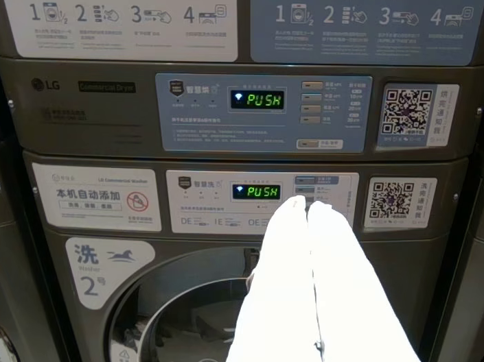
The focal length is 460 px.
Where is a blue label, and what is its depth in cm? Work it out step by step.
Location: (330, 29)
Opposite edges: (250, 29), (478, 29)
Size in the image = 478 - 250 = 228 px
Physical size ≈ 28.2 cm
Depth = focal length · physical size / size in the image = 460 · 28.2 / 228 = 56.9 cm
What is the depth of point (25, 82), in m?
0.592
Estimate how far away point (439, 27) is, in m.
0.556
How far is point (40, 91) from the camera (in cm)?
59.7
